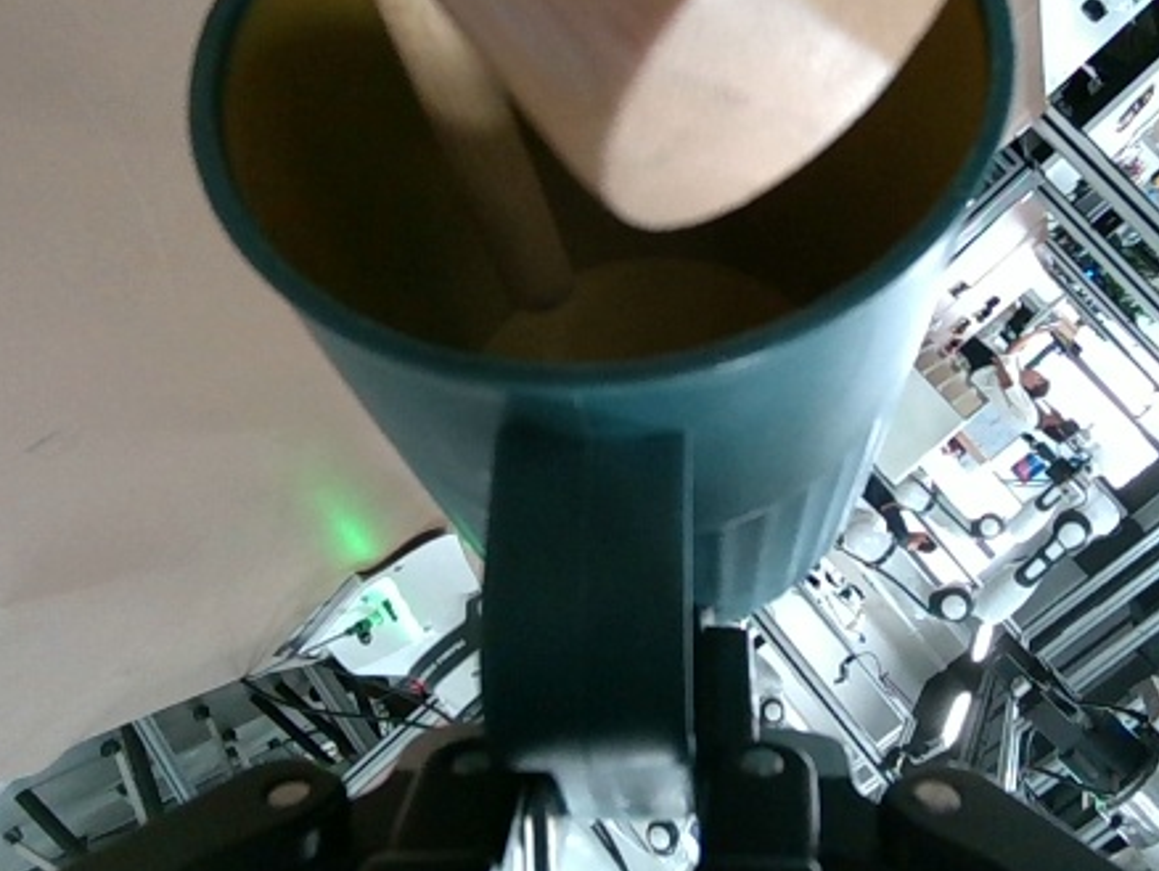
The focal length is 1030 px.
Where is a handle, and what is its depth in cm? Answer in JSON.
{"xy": [586, 538], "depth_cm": 9.3}
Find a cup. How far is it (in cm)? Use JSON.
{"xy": [652, 448], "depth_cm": 9.5}
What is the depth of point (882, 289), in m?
0.090
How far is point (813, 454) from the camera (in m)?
0.111
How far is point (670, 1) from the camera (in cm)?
6.7
